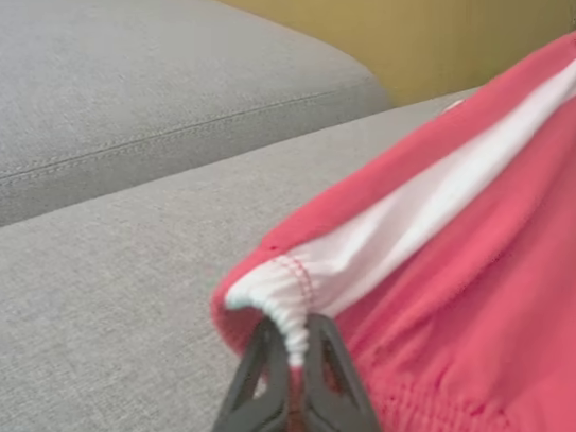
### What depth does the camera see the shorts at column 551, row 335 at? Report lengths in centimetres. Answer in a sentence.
The camera is separated from the shorts at column 551, row 335 by 12.7 cm.

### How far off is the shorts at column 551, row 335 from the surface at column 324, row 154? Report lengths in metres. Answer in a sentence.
From the surface at column 324, row 154 to the shorts at column 551, row 335 it is 0.216 m.

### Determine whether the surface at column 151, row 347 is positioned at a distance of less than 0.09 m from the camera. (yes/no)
No

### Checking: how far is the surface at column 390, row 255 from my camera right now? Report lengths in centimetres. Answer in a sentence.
The surface at column 390, row 255 lies at roughly 12.5 cm from the camera.

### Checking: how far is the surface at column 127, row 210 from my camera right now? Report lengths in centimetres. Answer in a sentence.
Relative to the camera, the surface at column 127, row 210 sits at a depth of 26.2 cm.

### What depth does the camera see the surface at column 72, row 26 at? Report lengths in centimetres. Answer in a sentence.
From the viewpoint of this photo, the surface at column 72, row 26 is 57.7 cm away.

